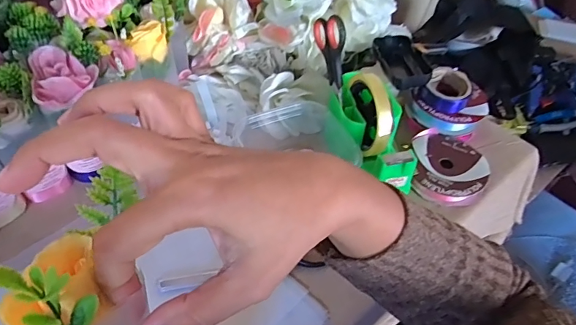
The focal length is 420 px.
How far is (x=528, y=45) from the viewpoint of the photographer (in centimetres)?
86.2

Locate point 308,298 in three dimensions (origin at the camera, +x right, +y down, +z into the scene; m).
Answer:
(0.019, 0.127, 0.396)

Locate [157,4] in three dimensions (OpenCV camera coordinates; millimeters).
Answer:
(-140, -170, 454)

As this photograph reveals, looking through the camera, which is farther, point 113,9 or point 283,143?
point 283,143

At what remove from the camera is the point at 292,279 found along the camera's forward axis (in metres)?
0.410

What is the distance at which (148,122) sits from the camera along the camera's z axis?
200mm

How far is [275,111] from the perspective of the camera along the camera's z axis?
0.517 m

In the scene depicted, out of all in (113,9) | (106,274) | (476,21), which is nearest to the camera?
(106,274)

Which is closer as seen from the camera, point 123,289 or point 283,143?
point 123,289

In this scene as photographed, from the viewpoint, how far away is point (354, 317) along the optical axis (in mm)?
392

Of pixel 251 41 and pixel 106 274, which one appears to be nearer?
pixel 106 274

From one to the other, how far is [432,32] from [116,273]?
86.5 cm

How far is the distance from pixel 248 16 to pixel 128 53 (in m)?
0.162

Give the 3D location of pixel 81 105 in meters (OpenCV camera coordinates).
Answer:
(-0.095, -0.026, 0.194)

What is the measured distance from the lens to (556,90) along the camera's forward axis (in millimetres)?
921

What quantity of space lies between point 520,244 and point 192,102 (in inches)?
39.10

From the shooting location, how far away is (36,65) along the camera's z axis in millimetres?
398

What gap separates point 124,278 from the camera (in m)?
0.181

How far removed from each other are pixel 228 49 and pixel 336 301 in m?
0.329

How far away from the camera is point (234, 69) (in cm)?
54.0

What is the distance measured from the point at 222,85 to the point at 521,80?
67.9 cm

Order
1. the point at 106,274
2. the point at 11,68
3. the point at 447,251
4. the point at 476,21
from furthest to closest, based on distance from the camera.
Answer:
1. the point at 476,21
2. the point at 11,68
3. the point at 447,251
4. the point at 106,274

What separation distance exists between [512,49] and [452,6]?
6.03 inches
